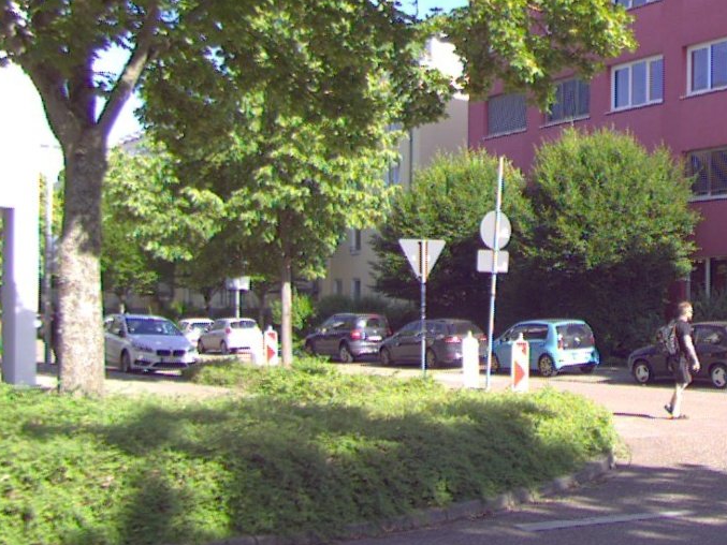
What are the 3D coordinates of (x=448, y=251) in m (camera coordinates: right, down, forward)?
(2.96, -0.68, 36.34)

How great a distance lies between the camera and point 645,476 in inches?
368

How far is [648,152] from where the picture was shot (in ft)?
105

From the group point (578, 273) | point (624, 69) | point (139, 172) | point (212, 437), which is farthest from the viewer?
point (624, 69)

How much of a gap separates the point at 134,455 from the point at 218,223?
14.5 meters

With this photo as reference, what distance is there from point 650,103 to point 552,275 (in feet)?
24.3

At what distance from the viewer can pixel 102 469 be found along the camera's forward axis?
719cm

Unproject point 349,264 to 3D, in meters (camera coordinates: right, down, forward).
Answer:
(-0.59, -0.40, 57.52)

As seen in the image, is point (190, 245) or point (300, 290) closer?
point (190, 245)

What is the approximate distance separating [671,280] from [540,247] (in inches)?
238

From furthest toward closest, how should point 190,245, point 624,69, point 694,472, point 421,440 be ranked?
point 624,69, point 190,245, point 694,472, point 421,440

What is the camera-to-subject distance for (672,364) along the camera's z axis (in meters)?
15.9

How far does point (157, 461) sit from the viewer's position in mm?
7352

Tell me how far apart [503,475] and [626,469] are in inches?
64.3

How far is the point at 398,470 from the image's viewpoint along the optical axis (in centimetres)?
793

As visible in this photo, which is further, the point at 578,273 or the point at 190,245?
the point at 578,273

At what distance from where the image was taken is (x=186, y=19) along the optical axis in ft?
31.2

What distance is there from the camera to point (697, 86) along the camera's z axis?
33312 millimetres

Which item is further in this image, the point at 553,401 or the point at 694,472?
the point at 553,401

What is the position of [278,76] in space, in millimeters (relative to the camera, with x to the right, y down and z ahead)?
(-880, -2050, 11890)

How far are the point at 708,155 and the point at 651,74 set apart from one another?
509 centimetres

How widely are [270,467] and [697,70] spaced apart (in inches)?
1192

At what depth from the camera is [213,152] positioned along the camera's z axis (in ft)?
75.1
